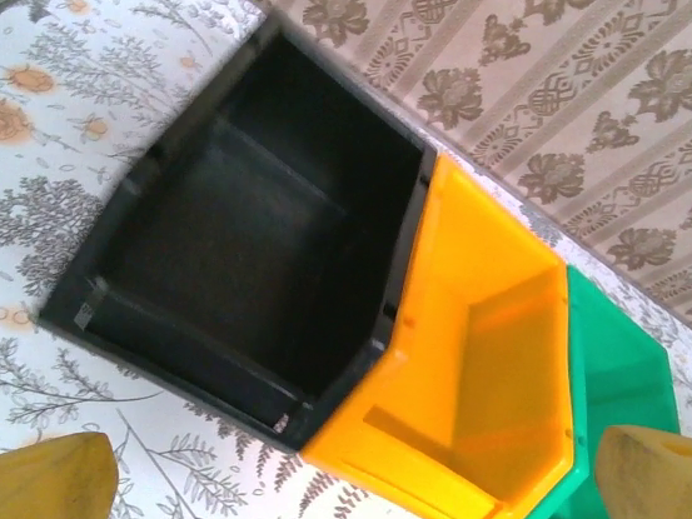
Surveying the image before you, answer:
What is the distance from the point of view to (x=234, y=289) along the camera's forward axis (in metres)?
0.24

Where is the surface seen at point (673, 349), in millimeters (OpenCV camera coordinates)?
(359, 99, 524)

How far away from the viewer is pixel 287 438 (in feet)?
0.68

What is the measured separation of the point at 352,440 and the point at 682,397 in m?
0.44

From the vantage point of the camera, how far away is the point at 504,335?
31.2 cm

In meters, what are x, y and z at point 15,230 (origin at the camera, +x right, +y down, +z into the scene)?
(-0.170, -0.015, 0.250)

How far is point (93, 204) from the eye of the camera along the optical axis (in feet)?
0.91

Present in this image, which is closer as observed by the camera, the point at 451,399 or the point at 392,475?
the point at 392,475

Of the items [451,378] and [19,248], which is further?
[451,378]

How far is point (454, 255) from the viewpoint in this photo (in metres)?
0.33

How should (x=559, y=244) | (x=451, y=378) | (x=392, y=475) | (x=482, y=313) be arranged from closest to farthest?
(x=392, y=475) < (x=451, y=378) < (x=482, y=313) < (x=559, y=244)

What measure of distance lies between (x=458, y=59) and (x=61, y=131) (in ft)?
1.14

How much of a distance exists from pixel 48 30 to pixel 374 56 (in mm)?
285

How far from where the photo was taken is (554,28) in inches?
16.58

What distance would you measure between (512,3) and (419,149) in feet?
0.76

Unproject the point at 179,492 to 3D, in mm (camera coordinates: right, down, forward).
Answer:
(-80, 112, 229)

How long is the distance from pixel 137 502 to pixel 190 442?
3.5 cm

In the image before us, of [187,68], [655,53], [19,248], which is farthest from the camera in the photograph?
[655,53]

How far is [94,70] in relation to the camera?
1.060 ft

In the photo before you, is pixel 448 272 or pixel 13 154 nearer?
pixel 13 154

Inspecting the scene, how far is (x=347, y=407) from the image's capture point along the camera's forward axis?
20.4cm

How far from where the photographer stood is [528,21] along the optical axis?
1.389 feet

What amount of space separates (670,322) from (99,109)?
1.972ft
